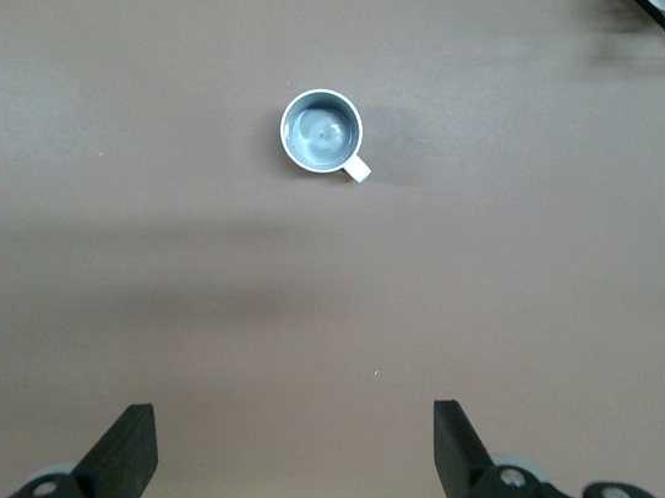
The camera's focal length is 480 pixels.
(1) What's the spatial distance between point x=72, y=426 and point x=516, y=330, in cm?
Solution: 60.0
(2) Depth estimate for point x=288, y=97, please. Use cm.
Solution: 55.4
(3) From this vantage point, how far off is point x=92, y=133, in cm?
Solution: 55.9
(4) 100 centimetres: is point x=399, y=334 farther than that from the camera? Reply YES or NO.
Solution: NO.
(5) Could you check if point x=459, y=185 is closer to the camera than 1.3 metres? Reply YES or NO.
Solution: YES.
